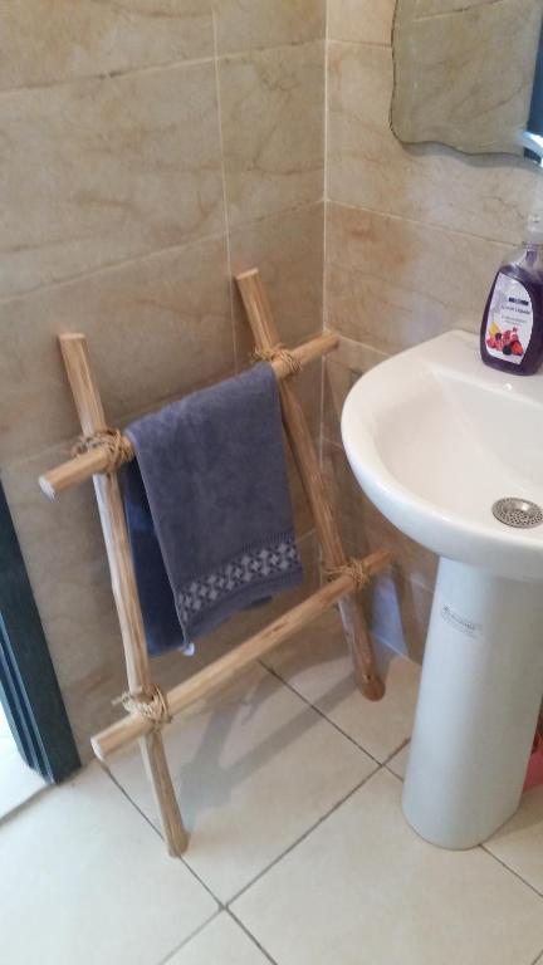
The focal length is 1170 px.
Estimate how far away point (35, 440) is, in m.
1.69
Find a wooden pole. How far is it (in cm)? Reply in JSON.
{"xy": [125, 587], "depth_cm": 172.5}
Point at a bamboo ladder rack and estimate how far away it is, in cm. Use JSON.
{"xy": [125, 566], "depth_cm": 171.8}
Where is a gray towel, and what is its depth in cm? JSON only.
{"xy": [210, 509], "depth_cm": 180.1}
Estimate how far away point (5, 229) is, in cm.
153.7
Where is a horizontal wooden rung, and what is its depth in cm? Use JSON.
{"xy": [102, 455], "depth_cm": 164.5}
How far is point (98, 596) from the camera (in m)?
1.89
